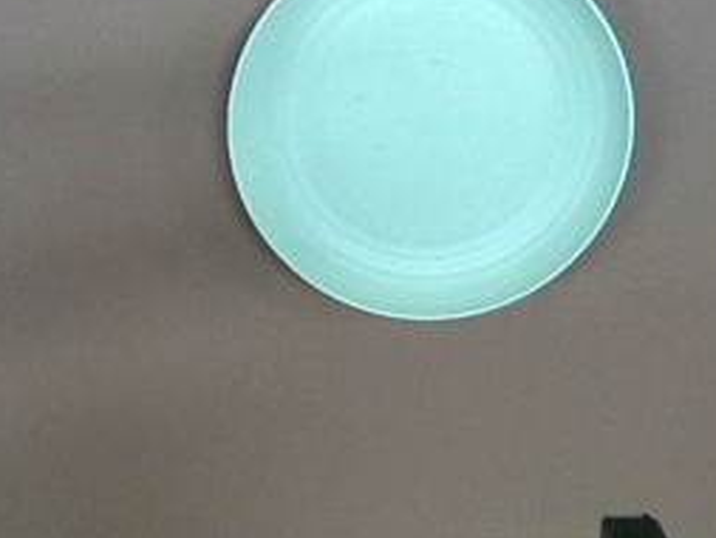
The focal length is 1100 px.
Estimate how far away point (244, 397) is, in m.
0.679
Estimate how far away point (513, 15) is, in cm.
61.3
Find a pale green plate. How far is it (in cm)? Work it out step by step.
Position in the image: (431, 120)
Edges: (230, 123), (632, 123)
Apparent size = 632 - 230 = 402 px
Physical size: about 22.6 cm
Depth = focal length * physical size / apparent size = 1100 * 22.6 / 402 = 61.8 cm
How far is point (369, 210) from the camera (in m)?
0.641
